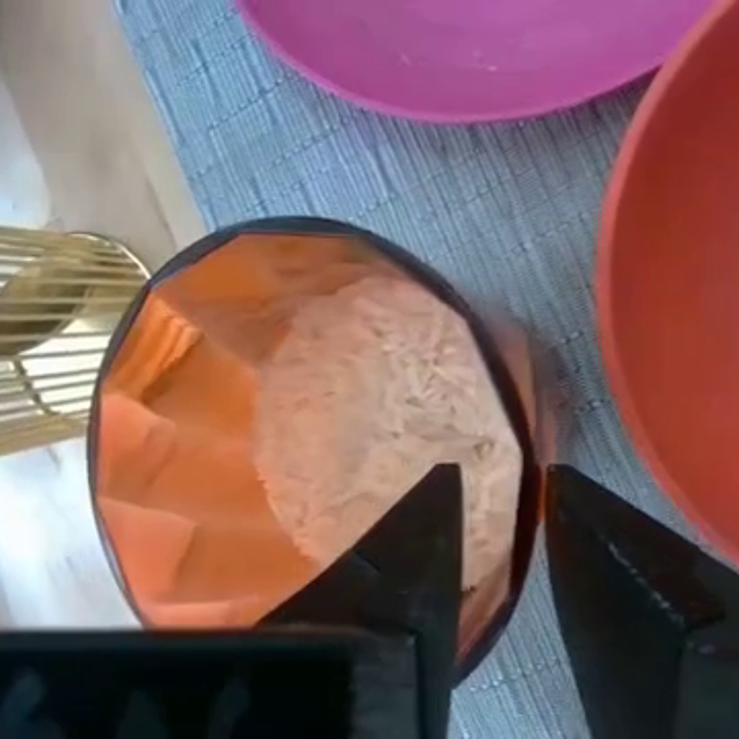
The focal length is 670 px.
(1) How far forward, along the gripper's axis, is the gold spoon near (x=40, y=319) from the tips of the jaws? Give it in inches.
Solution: roughly 4 in
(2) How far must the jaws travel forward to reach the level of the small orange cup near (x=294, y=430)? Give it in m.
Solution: roughly 0.03 m
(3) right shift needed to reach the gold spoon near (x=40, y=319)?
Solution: no
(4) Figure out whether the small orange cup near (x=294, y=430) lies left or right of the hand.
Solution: left
